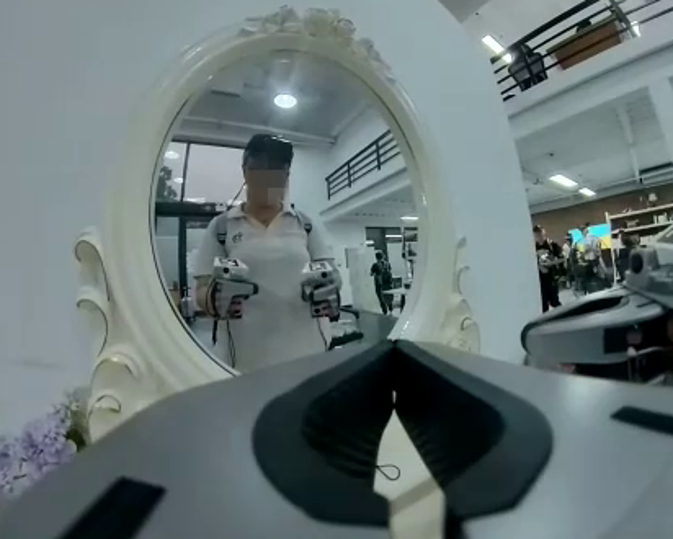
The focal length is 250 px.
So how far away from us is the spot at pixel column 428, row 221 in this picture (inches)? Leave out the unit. 18.2
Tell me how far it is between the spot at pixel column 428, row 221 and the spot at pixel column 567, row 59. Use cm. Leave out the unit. 331.0
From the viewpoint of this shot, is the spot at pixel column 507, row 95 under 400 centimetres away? yes
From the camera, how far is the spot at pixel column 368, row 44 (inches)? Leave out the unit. 13.6
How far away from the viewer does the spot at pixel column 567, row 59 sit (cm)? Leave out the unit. 132.8
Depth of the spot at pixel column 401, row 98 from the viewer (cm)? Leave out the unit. 39.6
